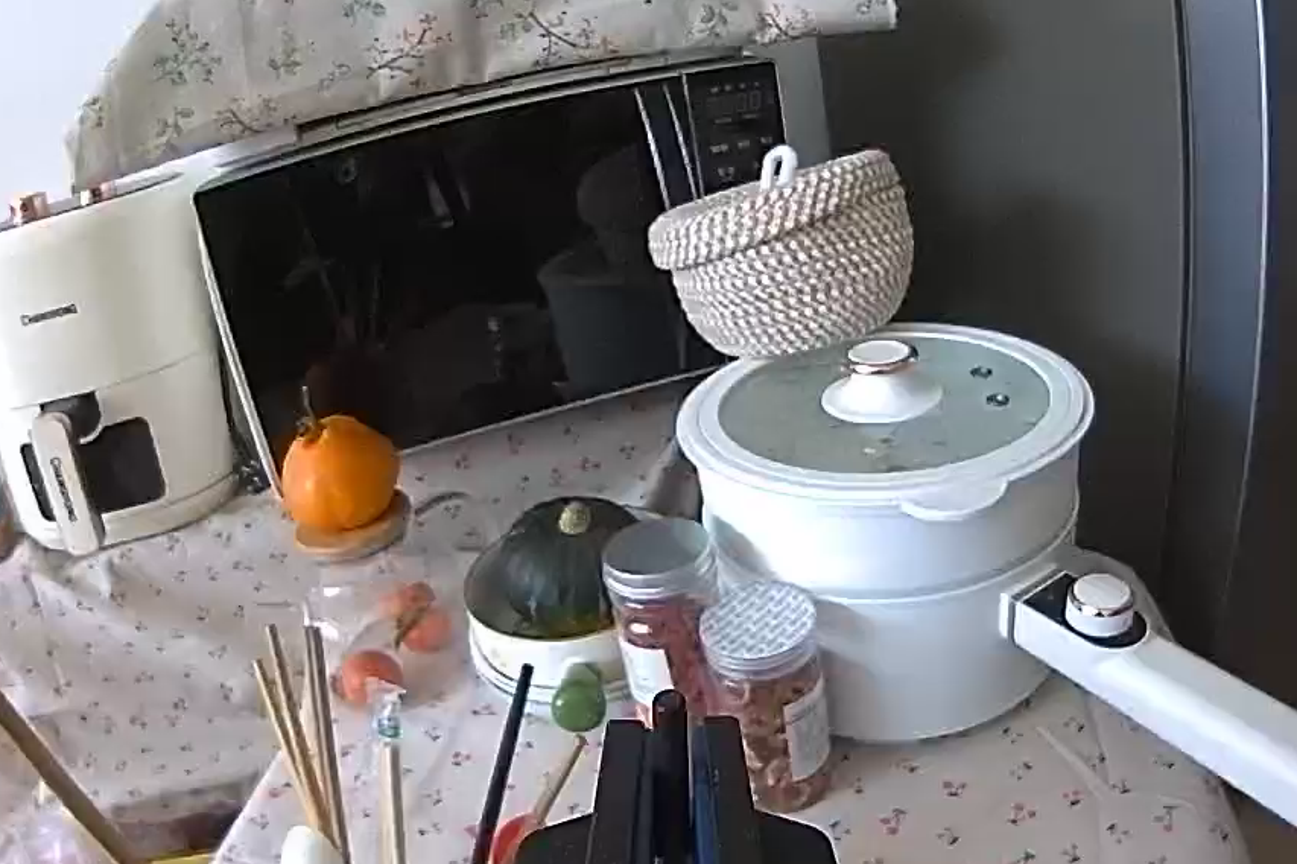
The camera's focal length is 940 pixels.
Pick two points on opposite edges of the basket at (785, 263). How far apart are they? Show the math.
True size ~ 15.7 cm
Edge pixels: (687, 318), (903, 194)
Size in pixels = sqrt((903 - 687)**2 + (318 - 194)**2) = 249 px
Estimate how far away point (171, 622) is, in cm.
72.5
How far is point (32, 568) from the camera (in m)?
0.686
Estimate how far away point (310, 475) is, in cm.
56.4
